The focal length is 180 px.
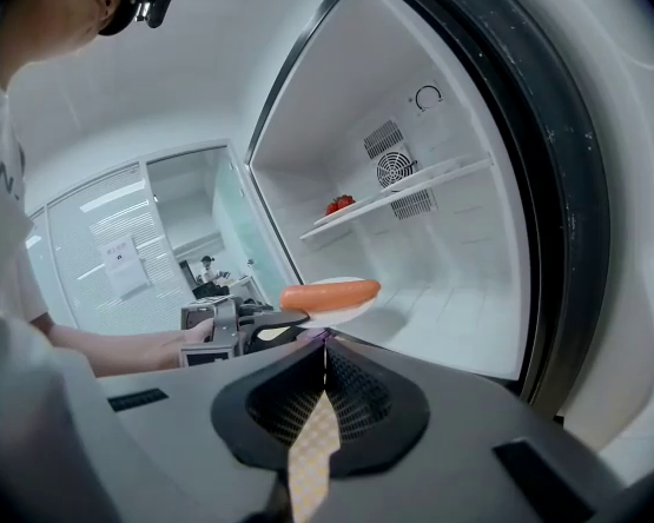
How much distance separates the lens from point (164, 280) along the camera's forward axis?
109.5cm

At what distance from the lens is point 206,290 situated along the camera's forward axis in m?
1.471

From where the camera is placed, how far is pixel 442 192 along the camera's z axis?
0.823ft

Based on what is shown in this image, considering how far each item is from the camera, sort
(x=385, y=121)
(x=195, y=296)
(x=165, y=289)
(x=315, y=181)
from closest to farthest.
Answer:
1. (x=385, y=121)
2. (x=315, y=181)
3. (x=165, y=289)
4. (x=195, y=296)

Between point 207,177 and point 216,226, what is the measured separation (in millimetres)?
1279

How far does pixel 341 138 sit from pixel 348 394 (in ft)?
1.274

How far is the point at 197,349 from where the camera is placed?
0.488 feet

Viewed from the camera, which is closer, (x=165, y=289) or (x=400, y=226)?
(x=400, y=226)

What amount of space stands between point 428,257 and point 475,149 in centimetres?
20.4

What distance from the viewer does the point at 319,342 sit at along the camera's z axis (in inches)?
3.97

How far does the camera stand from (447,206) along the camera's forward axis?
0.255m

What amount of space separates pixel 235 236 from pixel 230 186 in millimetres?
800

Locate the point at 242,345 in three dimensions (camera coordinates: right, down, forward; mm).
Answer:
(-93, 92, 175)

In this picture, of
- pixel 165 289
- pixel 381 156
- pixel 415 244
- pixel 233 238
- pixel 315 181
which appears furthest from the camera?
pixel 233 238

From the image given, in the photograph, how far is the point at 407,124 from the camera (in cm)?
23.0

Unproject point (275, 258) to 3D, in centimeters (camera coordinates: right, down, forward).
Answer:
(-50.6, -2.8, 170.2)

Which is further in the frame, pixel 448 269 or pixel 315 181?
pixel 315 181

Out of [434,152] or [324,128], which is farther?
[324,128]

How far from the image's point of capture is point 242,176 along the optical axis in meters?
1.527

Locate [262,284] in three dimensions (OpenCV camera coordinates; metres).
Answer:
(-0.924, 0.329, 2.452)

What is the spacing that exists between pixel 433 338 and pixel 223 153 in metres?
2.183

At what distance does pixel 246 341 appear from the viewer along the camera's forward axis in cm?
19.6

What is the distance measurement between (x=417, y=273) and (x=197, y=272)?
348.1cm
